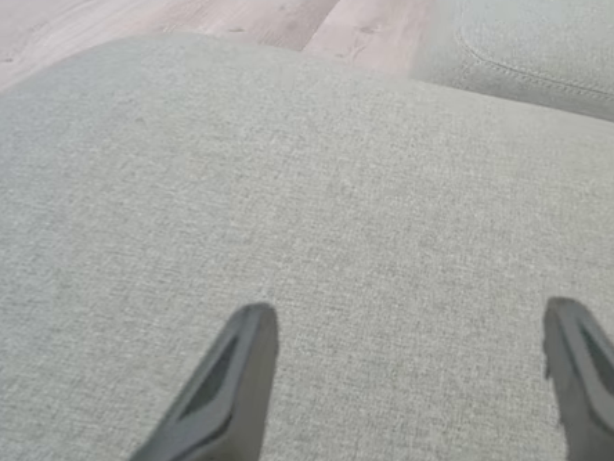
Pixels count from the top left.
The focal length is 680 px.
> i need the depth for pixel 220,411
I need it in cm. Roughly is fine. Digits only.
8
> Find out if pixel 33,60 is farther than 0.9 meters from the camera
yes
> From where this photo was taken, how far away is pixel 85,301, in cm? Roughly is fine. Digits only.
25
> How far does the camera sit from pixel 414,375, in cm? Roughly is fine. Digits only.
23
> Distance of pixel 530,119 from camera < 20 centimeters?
no
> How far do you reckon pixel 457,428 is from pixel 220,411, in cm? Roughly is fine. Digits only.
15
